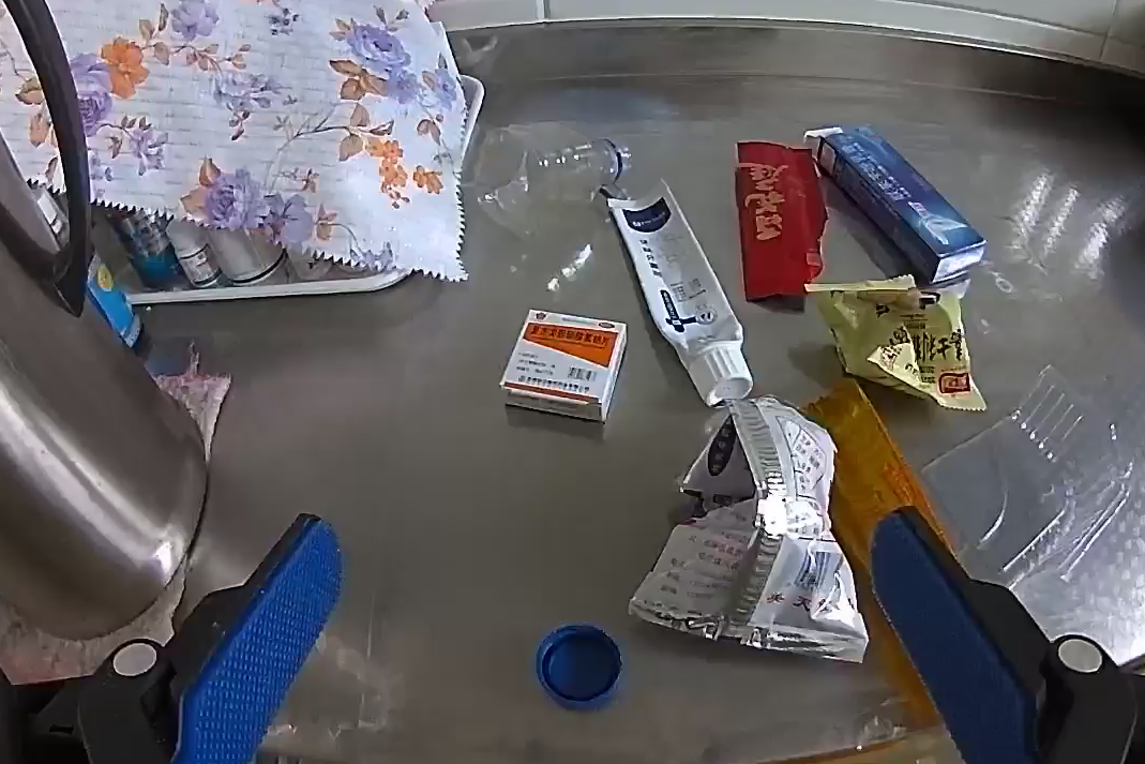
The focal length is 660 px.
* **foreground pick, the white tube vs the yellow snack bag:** The yellow snack bag
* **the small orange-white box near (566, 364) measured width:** 2.0 inches
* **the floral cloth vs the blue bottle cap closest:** The blue bottle cap
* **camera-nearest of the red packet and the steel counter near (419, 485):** The steel counter
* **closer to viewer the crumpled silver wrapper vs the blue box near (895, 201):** The crumpled silver wrapper
